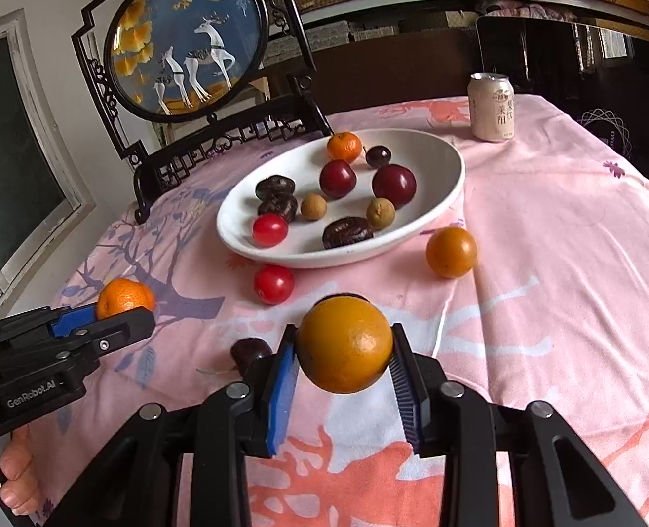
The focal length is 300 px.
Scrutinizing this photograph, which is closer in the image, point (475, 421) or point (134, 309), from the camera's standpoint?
point (475, 421)

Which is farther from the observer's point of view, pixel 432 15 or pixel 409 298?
pixel 432 15

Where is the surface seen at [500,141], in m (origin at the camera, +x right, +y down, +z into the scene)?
(0.236, -0.165, 0.337)

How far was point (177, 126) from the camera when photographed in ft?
4.240

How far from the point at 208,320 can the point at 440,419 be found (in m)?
0.218

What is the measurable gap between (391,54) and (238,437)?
1.197m

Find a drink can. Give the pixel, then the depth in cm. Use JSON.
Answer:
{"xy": [491, 106], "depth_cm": 30.9}

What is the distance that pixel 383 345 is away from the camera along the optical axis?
10.2 centimetres

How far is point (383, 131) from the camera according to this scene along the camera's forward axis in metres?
0.367

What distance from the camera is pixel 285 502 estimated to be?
4.89 inches

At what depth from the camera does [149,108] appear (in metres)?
0.431

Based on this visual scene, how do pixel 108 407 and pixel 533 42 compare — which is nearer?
pixel 108 407

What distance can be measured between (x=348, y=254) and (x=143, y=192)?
0.485 meters

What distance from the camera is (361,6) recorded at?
2.698 ft

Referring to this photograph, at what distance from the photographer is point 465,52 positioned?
2.636 feet

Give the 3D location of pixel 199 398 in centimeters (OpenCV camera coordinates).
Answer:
(-9.0, 9.6, 18.9)

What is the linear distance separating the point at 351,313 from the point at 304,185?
28.4 cm

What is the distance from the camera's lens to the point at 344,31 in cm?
94.6

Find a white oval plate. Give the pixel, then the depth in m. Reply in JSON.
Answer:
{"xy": [449, 165], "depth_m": 0.271}
